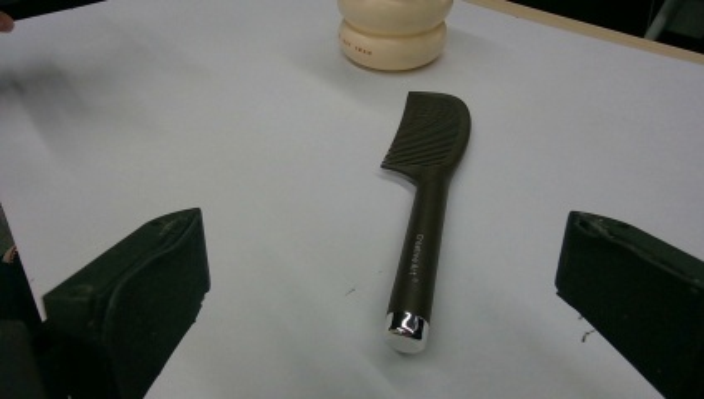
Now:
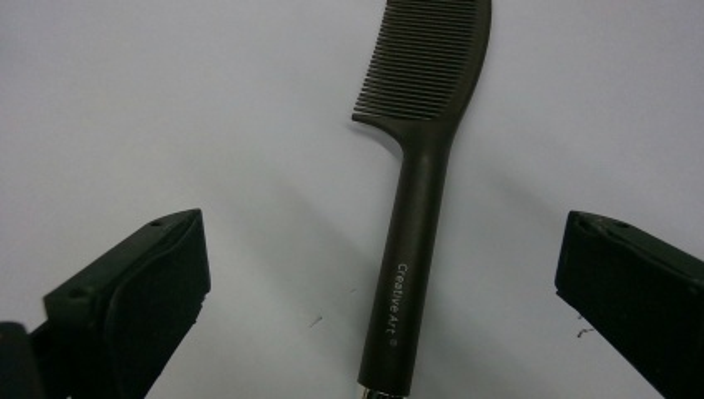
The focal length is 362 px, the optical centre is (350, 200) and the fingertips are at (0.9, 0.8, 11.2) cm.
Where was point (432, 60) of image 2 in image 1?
[433, 136]
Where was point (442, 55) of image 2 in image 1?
[440, 134]
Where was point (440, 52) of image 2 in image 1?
[439, 132]
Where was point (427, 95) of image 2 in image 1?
[431, 152]
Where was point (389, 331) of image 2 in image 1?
[411, 273]
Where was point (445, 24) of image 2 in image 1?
[442, 117]
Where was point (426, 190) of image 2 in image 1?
[433, 200]
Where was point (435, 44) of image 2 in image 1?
[435, 128]
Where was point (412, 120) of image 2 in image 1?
[421, 165]
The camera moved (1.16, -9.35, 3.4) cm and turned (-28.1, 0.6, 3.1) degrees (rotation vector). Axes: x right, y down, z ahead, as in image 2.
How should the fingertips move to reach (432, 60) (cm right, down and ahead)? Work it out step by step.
Match in image 1: (433, 136)
Lens distortion: small
Corrected for the turn = (433, 136) rotated by (28.1, -0.6, -3.1) degrees = (439, -90)
Disparity in y = -90 - 60 = -150 px
Pixels from centre = -90 - 200 = -290 px
Depth = (focal length * move down - pixels from centre * move ahead) / disparity = (362 * (-9.35) - (-290) * 3.4) / (-150) = (-3384.7 - (-986)) / (-150) = -2398.7 / (-150) = 16.0 cm
Right of the camera = (x - centre x) * depth / focal length = (432 - 350) * 16.0 / 362 = 3.6 cm
Down from the camera = (y - centre y) * depth / focal length = (60 - 200) * 16.0 / 362 = -6.2 cm
Offset = (right, down, depth) - fingertips = (3.6, -6.2, 16.0) - (0.9, 0.8, 11.2) = (2.7, -7.0, 4.8) cm
Between the fingers? no
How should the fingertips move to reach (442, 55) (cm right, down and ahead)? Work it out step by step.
Match in image 1: (440, 134)
Lens distortion: small
Corrected for the turn = (440, 134) rotated by (28.1, -0.6, -3.1) degrees = (448, -93)
Disparity in y = -93 - 55 = -148 px
Pixels from centre = -93 - 200 = -293 px
Depth = (focal length * move down - pixels from centre * move ahead) / disparity = (362 * (-9.35) - (-293) * 3.4) / (-148) = (-3384.7 - (-996.2)) / (-148) = -2388.5 / (-148) = 16.1 cm
Right of the camera = (x - centre x) * depth / focal length = (442 - 350) * 16.1 / 362 = 4.1 cm
Down from the camera = (y - centre y) * depth / focal length = (55 - 200) * 16.1 / 362 = -6.4 cm
Offset = (right, down, depth) - fingertips = (4.1, -6.4, 16.1) - (0.9, 0.8, 11.2) = (3.2, -7.2, 4.9) cm
Between the fingers? no
